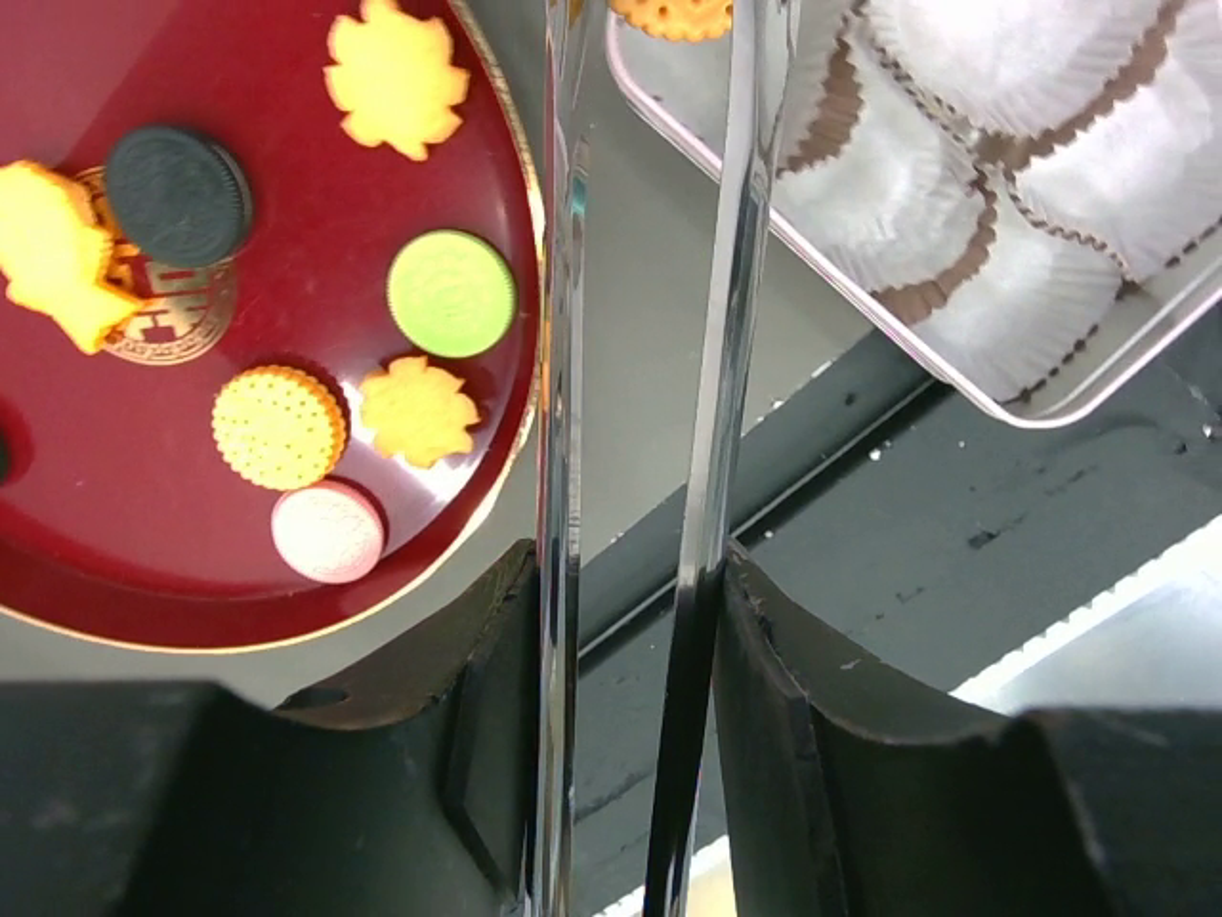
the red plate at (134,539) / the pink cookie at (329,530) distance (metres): 0.088
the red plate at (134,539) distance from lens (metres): 0.311
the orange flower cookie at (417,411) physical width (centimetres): 3.7
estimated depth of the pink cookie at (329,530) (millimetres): 299
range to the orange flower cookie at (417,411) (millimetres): 271
